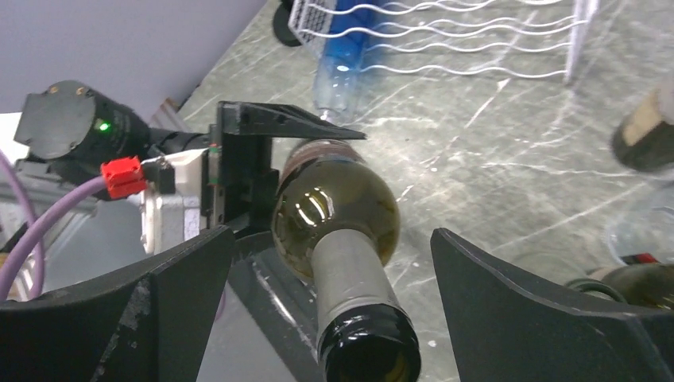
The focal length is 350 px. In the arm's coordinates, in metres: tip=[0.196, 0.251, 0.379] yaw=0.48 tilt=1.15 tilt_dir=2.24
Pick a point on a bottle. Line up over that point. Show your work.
Bottle: at (335, 223)
Spot straight below the gripper: (330, 233)
Error right in the image: about -0.003 m
Error up in the image: about 0.006 m
Image right, in the arm's axes = (cos(yaw), sin(yaw)) = (cos(0.48), sin(0.48)) = (0.887, 0.462)
Image up, in the arm's axes = (-sin(yaw), cos(yaw)) = (-0.462, 0.887)
Move = error right * image right + error up * image up = -0.003 * (0.887, 0.462) + 0.006 * (-0.462, 0.887) = (-0.005, 0.004) m
Target = tip + move = (0.196, 0.251) + (-0.005, 0.004) = (0.191, 0.255) m
Length of the move = sqrt((-0.005)^2 + 0.004^2) = 0.006 m
Lined up to begin with (within 0.02 m)? 0.006 < 0.02, so yes
